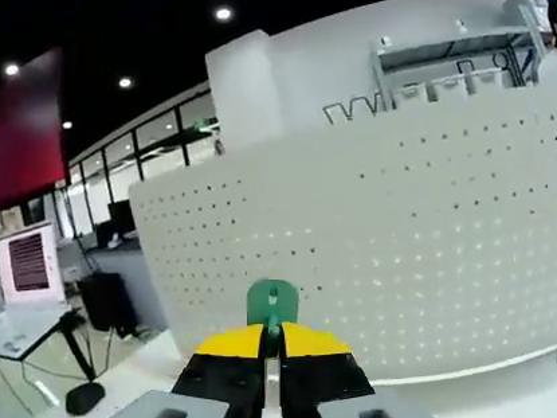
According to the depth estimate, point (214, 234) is 15.8 inches from the camera.
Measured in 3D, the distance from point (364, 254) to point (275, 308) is 8.7 inches.
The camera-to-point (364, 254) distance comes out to 12.8 inches.
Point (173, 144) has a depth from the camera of 157.7 inches.
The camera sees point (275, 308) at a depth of 5.1 inches.
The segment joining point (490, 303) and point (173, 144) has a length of 169.5 inches.
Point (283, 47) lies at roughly 104.4 inches from the camera.
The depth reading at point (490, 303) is 10.7 inches.
